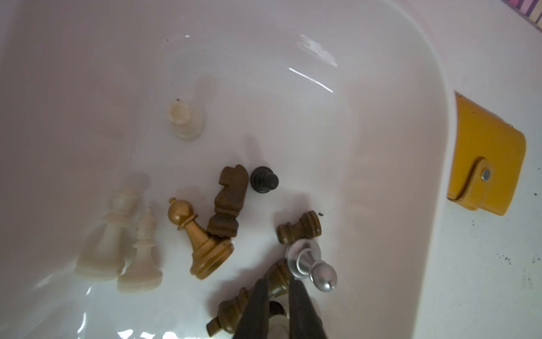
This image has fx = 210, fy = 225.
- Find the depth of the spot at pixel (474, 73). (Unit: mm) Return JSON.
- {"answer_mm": 196}
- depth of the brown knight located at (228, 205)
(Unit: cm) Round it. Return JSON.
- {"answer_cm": 12}
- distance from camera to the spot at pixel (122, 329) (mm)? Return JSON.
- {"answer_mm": 119}
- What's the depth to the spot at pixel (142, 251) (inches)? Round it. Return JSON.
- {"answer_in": 5}
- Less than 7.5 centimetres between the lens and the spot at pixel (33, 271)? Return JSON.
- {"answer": false}
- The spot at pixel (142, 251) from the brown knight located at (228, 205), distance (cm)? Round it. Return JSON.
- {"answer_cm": 5}
